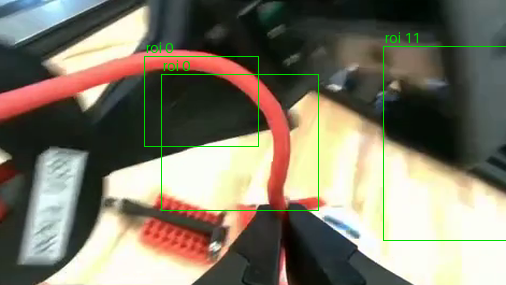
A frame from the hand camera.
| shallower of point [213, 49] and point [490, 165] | Point [213, 49]. |
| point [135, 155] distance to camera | 11.8 centimeters. |
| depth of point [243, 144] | 40.9 centimeters. |
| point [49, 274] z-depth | 9.0 centimeters. |
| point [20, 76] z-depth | 7.8 centimeters. |
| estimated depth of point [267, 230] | 8.1 centimeters. |
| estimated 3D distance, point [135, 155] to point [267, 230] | 6.0 centimeters. |
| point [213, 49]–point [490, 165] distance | 57.5 centimeters. |
